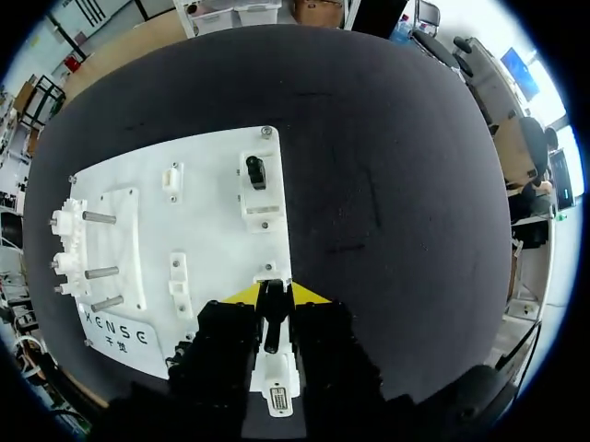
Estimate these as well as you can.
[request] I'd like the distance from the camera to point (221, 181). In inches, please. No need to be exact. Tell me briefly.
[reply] Relative to the camera, point (221, 181) sits at a depth of 6 inches.
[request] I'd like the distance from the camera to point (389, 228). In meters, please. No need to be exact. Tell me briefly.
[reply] Point (389, 228) is at a depth of 0.16 meters.
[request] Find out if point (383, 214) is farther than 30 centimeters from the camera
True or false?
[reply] False.
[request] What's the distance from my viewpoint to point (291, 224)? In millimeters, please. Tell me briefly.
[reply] The camera sees point (291, 224) at a depth of 161 millimeters.
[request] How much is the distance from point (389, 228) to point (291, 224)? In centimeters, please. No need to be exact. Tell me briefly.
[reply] The vector from point (389, 228) to point (291, 224) has a length of 9 centimeters.
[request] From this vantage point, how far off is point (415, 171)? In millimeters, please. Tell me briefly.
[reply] The camera is separated from point (415, 171) by 173 millimeters.
